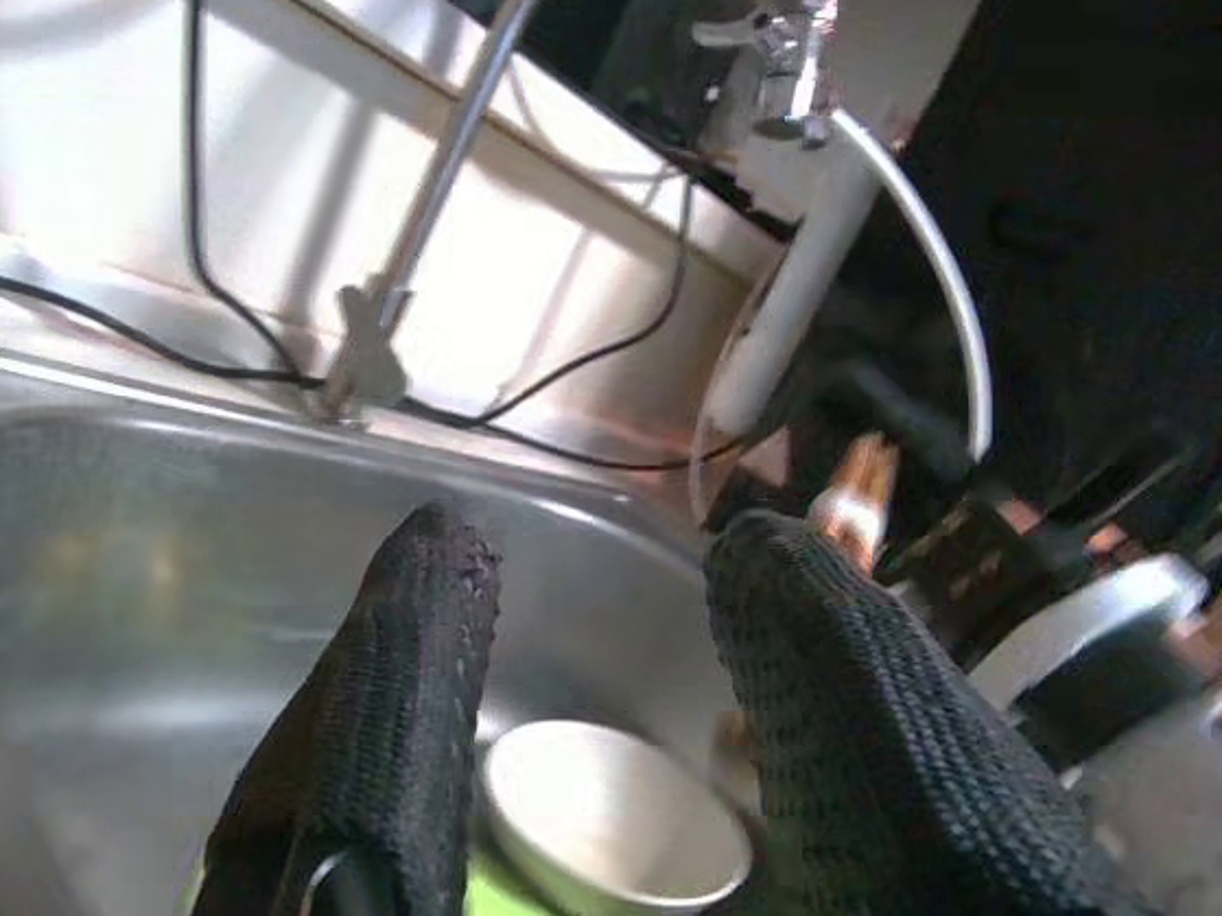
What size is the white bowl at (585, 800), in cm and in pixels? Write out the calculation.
Real size ≈ 15.4 cm
Edge pixels: (515, 730), (697, 912)
Size in pixels = sqrt((697 - 515)^2 + (912 - 730)^2) = 257 px
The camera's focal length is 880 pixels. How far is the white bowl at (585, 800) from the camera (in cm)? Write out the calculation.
Depth = focal length * real size / size in pixels = 880 * 15.4 / 257 = 52.7 cm
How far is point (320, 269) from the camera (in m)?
0.553
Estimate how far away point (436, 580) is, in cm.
8.5
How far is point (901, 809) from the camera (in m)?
0.060
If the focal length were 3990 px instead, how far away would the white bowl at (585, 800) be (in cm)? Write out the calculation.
Depth = focal length * real size / size in pixels = 3990 * 15.4 / 257 = 239.1 cm
